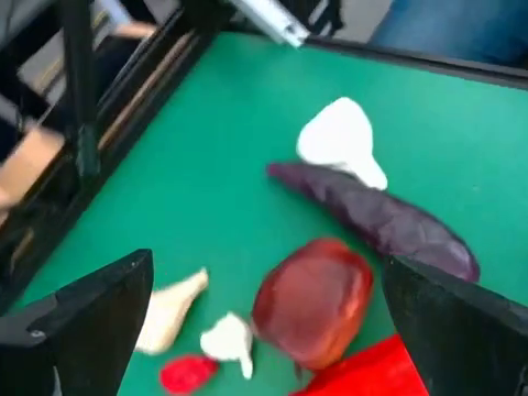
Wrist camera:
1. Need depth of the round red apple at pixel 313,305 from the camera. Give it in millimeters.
The round red apple at pixel 313,305 sits about 197 mm away.
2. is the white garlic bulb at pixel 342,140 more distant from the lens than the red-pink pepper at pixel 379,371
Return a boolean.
true
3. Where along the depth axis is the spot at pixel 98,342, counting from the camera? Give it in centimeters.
Approximately 7.3 cm.
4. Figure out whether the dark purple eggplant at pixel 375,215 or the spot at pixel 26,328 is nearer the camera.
The closer one is the spot at pixel 26,328.
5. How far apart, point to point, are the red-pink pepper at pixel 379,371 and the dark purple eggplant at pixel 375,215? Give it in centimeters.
It comes to 9.0 cm.
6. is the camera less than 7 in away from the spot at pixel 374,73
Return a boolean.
false
